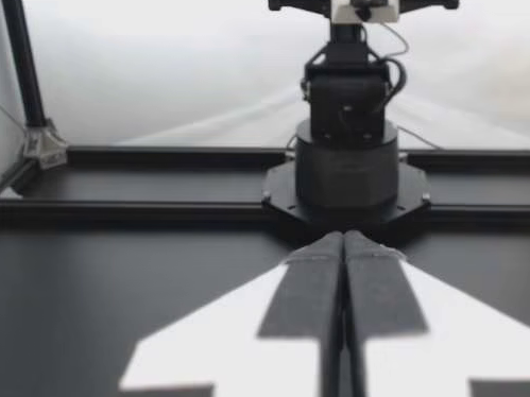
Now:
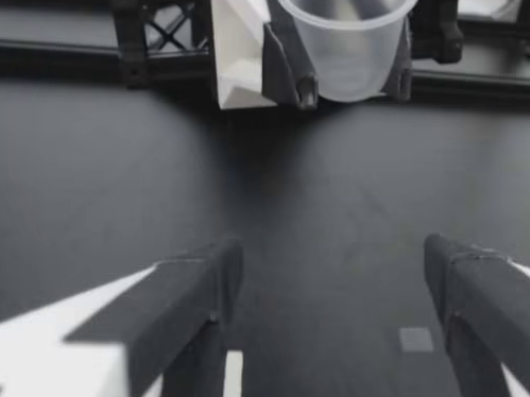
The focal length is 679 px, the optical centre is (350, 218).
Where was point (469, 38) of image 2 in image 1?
[526, 171]
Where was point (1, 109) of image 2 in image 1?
[160, 256]
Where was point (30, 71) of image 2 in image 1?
[178, 224]
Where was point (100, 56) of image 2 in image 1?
[229, 209]
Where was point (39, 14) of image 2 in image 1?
[180, 176]
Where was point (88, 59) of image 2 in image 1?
[221, 212]
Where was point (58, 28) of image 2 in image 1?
[195, 187]
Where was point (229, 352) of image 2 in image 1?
out of view
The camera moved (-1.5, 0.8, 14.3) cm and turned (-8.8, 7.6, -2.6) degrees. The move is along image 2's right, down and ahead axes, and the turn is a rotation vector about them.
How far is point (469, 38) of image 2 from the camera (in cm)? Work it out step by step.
Same point in image 1: (526, 171)
Lens distortion: small
Without the rotation = (526, 171) rotated by (8.8, -7.6, 2.6) degrees = (439, 73)
Shift in y = 73 - 38 = 35 px
Pixels from centre = 73 - 218 = -145 px
Depth = (focal length · move down - pixels from centre · move ahead) / shift = (679 · 0.8 - (-145) · 14.3) / 35 = (543.2 - (-2073.5)) / 35 = 2616.7 / 35 = 74.8 cm
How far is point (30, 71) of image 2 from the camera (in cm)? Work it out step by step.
Same point in image 1: (178, 224)
Lens distortion: small
Without the rotation = (178, 224) rotated by (8.8, -7.6, 2.6) degrees = (78, 106)
Shift in x = 78 - 30 = 48 px
Pixels from centre = 78 - 350 = -272 px
Depth = (focal length · move right - pixels from centre · move ahead) / shift = (679 · (-1.5) - (-272) · 14.3) / 48 = (-1018.5 - (-3889.6)) / 48 = 2871.1 / 48 = 59.8 cm
